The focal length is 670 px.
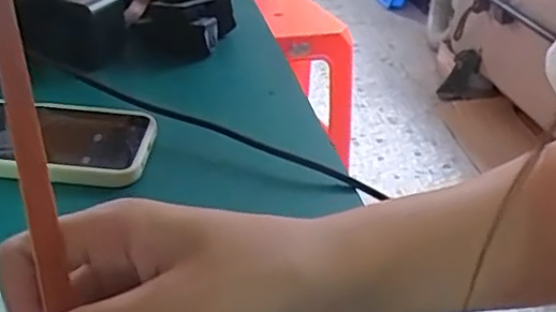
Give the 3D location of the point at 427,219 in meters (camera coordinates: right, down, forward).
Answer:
(0.058, 0.025, 0.262)

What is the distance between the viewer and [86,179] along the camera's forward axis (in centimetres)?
39.4

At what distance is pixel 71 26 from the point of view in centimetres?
50.7

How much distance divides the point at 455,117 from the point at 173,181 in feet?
6.232

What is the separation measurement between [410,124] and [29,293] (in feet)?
6.485

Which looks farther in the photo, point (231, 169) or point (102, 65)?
point (102, 65)

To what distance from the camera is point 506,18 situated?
2.121m

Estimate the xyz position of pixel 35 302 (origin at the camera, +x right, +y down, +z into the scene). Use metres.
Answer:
(-0.076, 0.046, 0.210)

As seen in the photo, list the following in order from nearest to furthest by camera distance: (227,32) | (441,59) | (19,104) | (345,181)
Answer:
(19,104)
(345,181)
(227,32)
(441,59)

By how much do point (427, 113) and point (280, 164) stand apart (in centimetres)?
186.2

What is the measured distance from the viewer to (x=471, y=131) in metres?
2.207

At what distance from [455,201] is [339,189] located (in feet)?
0.487

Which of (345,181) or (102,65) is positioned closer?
(345,181)

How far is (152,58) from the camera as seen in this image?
0.545m

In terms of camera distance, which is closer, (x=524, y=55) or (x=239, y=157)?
(x=239, y=157)

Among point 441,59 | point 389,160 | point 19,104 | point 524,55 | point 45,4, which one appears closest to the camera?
point 19,104

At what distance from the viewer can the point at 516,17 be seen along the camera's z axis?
6.962 ft

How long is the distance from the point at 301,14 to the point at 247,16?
95.5cm

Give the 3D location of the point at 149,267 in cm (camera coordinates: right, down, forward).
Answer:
(-4.2, 3.6, 21.7)

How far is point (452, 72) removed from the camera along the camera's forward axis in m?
2.285

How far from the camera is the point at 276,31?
144.1cm

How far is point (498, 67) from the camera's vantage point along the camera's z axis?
2204mm
